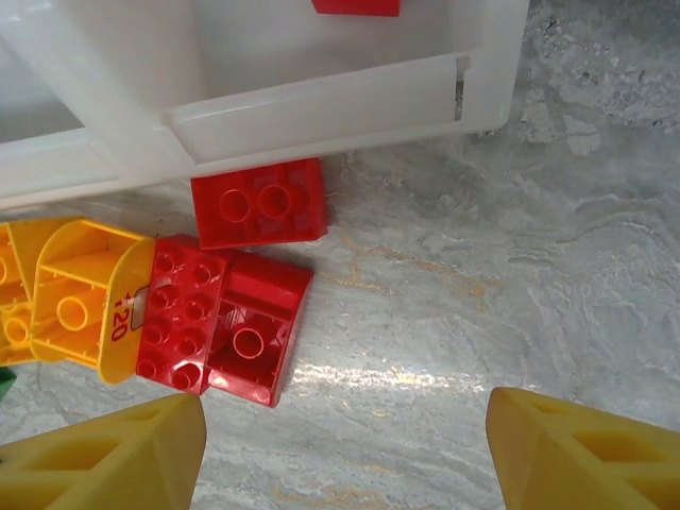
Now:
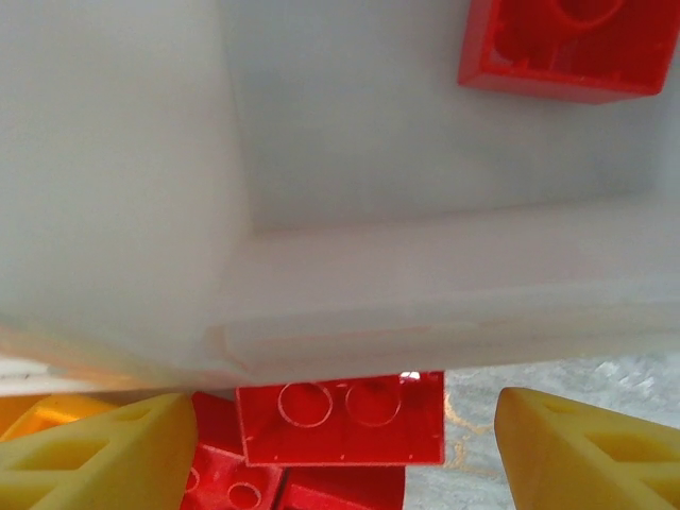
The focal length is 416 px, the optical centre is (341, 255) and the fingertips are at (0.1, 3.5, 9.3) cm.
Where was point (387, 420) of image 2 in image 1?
[283, 213]
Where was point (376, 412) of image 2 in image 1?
[277, 209]
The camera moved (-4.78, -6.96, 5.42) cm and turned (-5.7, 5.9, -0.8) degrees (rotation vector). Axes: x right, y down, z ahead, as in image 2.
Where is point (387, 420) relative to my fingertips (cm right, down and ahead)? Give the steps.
Same point in image 1: (283, 213)
Lens distortion: small
Without the rotation = (283, 213) rotated by (5.7, -5.9, 0.8) degrees = (238, 168)
Shift in y = 168 − 420 = -252 px
Pixels from centre = 168 − 255 = -87 px
Depth = (focal length × move down − pixels from centre × move ahead) / shift = (416 × (-6.96) − (-87) × 5.42) / (-252) = (-2895.36 − (-471.54)) / (-252) = -2423.82 / (-252) = 9.6 cm
Right of the camera = (x − centre x) × depth / focal length = (387 − 341) × 9.6 / 416 = 1.1 cm
Down from the camera = (y − centre y) × depth / focal length = (420 − 255) × 9.6 / 416 = 3.8 cm
Offset = (right, down, depth) − fingertips = (1.1, 3.8, 9.6) − (0.1, 3.5, 9.3) = (1.0, 0.3, 0.3) cm
Would closing now pinch that exact spot? yes
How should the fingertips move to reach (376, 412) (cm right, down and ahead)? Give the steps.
Same point in image 1: (277, 209)
Lens distortion: small
Without the rotation = (277, 209) rotated by (5.7, -5.9, 0.8) degrees = (232, 164)
Shift in y = 164 − 412 = -248 px
Pixels from centre = 164 − 255 = -91 px
Depth = (focal length × move down − pixels from centre × move ahead) / shift = (416 × (-6.96) − (-91) × 5.42) / (-248) = (-2895.36 − (-493.22)) / (-248) = -2402.14 / (-248) = 9.7 cm
Right of the camera = (x − centre x) × depth / focal length = (376 − 341) × 9.7 / 416 = 0.8 cm
Down from the camera = (y − centre y) × depth / focal length = (412 − 255) × 9.7 / 416 = 3.7 cm
Offset = (right, down, depth) − fingertips = (0.8, 3.7, 9.7) − (0.1, 3.5, 9.3) = (0.7, 0.2, 0.4) cm
Would closing now pinch that exact spot? yes
